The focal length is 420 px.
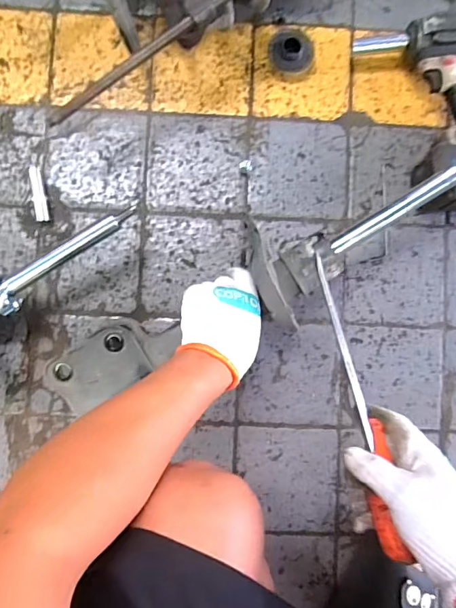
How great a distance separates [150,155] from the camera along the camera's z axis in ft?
2.118

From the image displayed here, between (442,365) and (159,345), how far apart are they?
1.382 ft

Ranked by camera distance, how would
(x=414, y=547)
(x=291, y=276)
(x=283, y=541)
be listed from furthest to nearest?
(x=283, y=541)
(x=291, y=276)
(x=414, y=547)

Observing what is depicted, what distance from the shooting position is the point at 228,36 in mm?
666

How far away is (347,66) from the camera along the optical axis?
66.8cm

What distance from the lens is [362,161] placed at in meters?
0.658

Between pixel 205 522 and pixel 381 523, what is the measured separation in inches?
5.94

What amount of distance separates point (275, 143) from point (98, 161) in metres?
0.270

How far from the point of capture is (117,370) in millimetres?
558

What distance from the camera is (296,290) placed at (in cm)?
53.2

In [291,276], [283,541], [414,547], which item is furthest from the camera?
[283,541]

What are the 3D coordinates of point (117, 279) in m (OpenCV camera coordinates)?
(-0.165, -0.037, 0.634)

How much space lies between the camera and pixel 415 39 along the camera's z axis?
623 millimetres

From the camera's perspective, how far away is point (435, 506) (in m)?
0.323

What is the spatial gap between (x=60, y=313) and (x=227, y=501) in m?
0.402

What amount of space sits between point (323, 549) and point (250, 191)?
0.542 m

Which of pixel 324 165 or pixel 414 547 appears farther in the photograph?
pixel 324 165

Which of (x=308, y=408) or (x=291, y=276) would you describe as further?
(x=308, y=408)

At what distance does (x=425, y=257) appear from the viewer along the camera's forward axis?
2.135 feet

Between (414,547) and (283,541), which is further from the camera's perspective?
(283,541)

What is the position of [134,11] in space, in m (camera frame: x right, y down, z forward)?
(-0.145, -0.453, 0.657)

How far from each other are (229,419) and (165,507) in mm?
291

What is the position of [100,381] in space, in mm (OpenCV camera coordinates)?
(-169, 102, 562)
